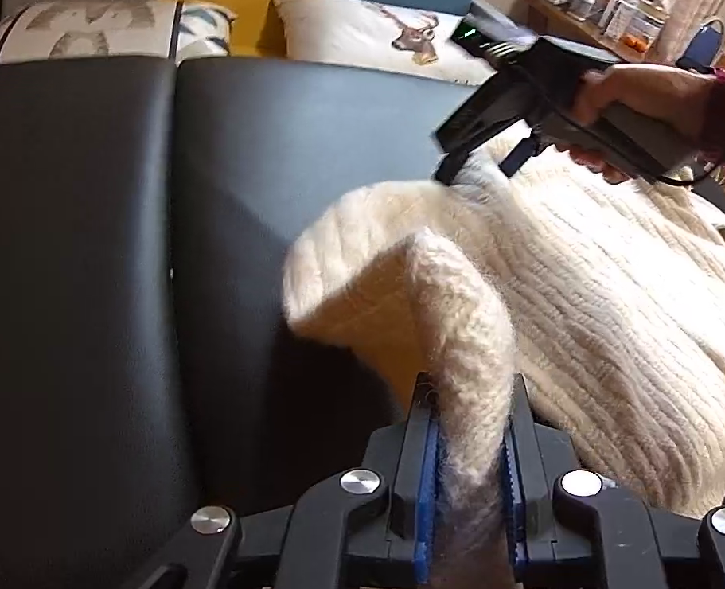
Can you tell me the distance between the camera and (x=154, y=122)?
0.417 meters

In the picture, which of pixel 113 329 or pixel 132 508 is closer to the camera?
pixel 132 508

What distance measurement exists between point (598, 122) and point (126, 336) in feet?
1.176

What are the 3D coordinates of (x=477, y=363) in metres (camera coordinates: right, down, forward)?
(0.025, 0.016, 0.107)

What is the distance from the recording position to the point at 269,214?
377mm

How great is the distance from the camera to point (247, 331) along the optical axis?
0.303m

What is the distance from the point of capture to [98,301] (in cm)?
28.2

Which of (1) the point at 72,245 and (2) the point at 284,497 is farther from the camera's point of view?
(1) the point at 72,245

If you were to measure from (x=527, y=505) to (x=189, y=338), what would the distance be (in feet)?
0.830

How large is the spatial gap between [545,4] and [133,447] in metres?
1.695

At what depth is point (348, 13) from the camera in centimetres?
88.0

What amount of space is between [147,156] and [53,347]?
7.76 inches

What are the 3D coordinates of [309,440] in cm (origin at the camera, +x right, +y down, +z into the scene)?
(-3.2, 8.2, 26.7)

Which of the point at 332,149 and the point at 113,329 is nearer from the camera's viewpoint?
the point at 113,329

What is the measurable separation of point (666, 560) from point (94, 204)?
389mm

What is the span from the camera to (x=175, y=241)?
33.9 centimetres

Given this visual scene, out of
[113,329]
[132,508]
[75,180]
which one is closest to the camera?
[132,508]

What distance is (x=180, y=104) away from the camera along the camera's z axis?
1.469 feet

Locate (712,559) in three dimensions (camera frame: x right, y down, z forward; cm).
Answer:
(5.0, 4.3, 5.3)

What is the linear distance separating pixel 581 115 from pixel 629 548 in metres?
0.338

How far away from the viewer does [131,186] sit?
355mm

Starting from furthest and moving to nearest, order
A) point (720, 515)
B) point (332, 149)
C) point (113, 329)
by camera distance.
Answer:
point (332, 149) > point (113, 329) > point (720, 515)

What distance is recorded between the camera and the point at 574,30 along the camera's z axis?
1.279m
